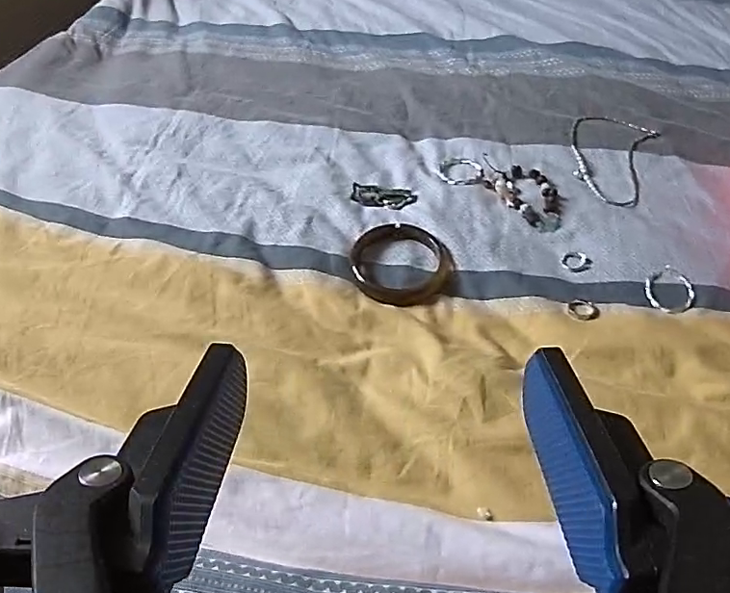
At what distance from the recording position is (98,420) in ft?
1.15

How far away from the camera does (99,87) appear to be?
0.65 m

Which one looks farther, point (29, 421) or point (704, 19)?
point (704, 19)

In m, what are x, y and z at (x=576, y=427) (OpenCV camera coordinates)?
(0.034, 0.022, 0.091)

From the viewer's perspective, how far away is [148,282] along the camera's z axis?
1.414ft

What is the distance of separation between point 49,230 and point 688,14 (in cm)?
100.7

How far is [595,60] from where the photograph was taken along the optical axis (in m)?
0.68

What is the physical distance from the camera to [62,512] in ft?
0.23

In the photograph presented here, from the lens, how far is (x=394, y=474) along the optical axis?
13.36 inches

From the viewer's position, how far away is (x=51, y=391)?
361 millimetres

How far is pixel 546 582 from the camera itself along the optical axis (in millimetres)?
280

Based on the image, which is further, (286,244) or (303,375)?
(286,244)

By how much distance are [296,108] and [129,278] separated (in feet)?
0.93

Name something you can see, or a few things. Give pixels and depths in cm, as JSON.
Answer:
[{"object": "bed", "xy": [275, 12], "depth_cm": 81.2}]

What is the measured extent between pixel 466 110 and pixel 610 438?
568 mm

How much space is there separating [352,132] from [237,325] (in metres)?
0.26

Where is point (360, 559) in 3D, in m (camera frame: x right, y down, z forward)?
(-0.003, 0.142, 0.298)

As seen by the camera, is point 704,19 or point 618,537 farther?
point 704,19
